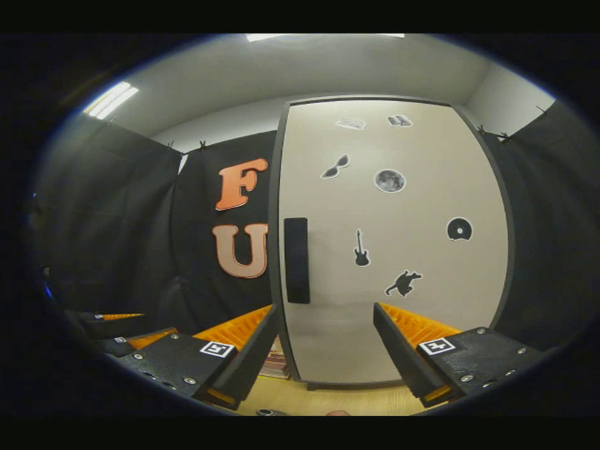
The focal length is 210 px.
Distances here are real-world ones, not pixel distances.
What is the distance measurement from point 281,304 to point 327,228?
14.1 cm

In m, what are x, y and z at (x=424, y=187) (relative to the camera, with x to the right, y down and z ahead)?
(0.179, -0.065, 0.244)

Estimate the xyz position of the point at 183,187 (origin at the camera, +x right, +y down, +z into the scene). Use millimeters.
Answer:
(-605, -221, 880)

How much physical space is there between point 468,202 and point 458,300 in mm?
169

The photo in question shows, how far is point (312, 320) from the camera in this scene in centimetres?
25.3

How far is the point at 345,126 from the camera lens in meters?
0.304

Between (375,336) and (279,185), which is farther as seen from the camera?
(279,185)

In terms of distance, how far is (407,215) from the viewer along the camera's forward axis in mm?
244

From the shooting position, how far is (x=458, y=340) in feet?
0.183

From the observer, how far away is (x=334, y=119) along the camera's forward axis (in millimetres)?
315

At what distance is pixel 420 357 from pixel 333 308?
0.199 metres

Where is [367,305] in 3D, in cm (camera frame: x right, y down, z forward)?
(8.8, 12.4, 23.7)

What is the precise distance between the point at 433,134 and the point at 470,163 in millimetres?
87

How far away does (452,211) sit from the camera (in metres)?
0.224

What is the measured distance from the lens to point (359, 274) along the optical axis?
24.8cm

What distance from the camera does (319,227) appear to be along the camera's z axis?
277 mm

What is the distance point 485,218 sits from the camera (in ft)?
0.666

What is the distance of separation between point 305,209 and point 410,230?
15.4 centimetres

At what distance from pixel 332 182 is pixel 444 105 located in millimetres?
338
